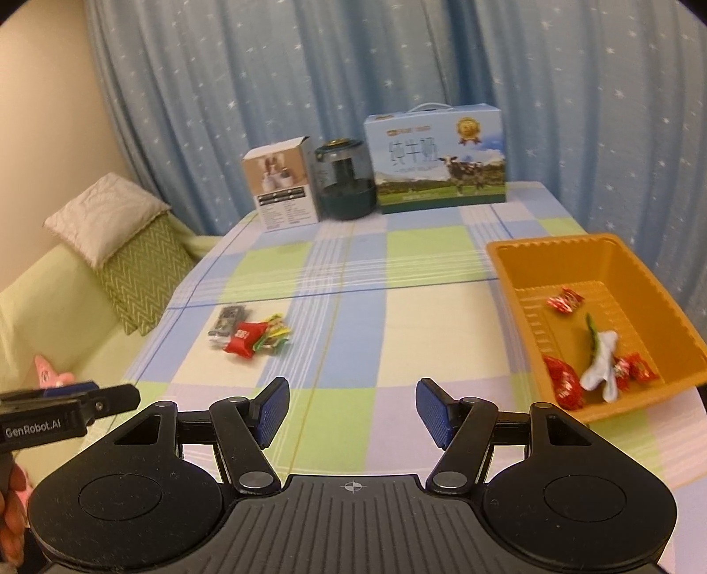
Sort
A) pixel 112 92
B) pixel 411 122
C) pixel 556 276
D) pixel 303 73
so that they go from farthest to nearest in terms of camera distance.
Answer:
pixel 112 92
pixel 303 73
pixel 411 122
pixel 556 276

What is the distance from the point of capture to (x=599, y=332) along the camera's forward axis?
12.95 inches

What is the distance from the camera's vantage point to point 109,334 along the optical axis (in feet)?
3.858

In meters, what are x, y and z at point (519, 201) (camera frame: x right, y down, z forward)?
(0.363, -0.225, 0.630)

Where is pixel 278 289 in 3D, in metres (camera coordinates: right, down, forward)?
(-0.123, -0.026, 0.551)

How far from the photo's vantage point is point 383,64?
761 mm

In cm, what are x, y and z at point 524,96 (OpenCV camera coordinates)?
(42.7, -51.6, 62.1)

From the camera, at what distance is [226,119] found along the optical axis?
0.998 m

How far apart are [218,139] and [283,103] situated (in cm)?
39.4

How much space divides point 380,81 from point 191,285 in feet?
2.464

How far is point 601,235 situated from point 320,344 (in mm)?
432

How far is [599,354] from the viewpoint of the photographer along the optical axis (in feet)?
0.904

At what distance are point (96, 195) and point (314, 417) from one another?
4.570 feet

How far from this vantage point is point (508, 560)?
0.035 m

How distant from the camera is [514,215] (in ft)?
1.926

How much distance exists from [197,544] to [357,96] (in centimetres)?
100.9

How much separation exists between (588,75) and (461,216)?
52.7cm

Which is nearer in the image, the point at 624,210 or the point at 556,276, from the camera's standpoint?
the point at 556,276

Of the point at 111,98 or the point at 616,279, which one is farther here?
the point at 111,98

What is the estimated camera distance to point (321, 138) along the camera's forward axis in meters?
0.931

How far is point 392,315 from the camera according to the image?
1.449 ft

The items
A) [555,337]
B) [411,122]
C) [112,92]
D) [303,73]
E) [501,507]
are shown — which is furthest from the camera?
[112,92]

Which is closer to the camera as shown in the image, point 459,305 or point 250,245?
point 459,305
